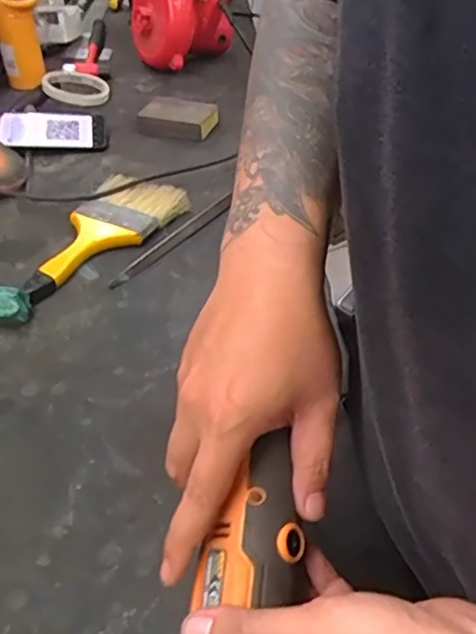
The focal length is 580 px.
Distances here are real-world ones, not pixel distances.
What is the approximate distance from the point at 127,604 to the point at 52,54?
3.238 feet

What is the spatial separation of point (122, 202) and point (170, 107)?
0.265 metres

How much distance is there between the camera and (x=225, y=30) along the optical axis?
3.411 ft

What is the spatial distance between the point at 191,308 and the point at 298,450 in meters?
0.319

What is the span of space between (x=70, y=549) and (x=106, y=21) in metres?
1.106

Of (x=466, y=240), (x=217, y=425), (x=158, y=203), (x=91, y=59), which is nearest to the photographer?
(x=466, y=240)

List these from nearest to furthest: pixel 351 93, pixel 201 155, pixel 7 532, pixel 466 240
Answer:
pixel 466 240 → pixel 351 93 → pixel 7 532 → pixel 201 155

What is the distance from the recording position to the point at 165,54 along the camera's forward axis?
3.253 ft

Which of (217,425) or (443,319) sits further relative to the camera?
(217,425)

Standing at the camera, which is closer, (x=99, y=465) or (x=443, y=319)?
(x=443, y=319)

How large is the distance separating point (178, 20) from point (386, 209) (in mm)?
894

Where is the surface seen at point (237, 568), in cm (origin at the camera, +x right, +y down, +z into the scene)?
(0.0, 12.3, 28.2)

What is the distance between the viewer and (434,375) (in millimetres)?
221

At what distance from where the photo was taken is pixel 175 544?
0.286m

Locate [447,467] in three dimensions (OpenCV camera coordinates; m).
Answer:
(0.084, 0.060, 0.229)

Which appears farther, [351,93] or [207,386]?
[207,386]

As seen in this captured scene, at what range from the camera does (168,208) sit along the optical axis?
0.699 m

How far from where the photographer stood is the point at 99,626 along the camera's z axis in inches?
15.06

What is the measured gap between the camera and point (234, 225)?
320 millimetres

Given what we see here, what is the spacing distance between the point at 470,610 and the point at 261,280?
7.03 inches

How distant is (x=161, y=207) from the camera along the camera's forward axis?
698mm

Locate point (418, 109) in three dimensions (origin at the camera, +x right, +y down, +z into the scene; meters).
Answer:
(0.059, -0.068, 0.188)

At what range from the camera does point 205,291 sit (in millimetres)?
617
